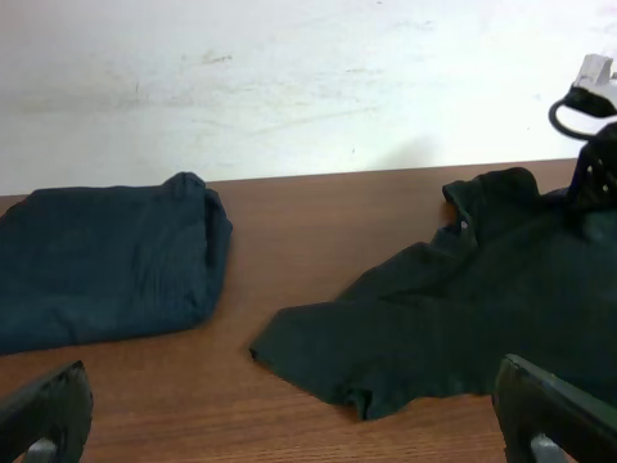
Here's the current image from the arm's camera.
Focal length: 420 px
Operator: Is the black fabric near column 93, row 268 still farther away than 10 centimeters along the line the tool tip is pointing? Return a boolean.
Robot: true
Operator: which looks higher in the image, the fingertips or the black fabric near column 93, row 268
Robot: the black fabric near column 93, row 268
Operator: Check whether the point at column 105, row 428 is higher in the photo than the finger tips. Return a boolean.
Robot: false
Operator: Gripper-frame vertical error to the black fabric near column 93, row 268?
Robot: 11.9 centimeters down
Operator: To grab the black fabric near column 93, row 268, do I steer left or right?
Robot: left
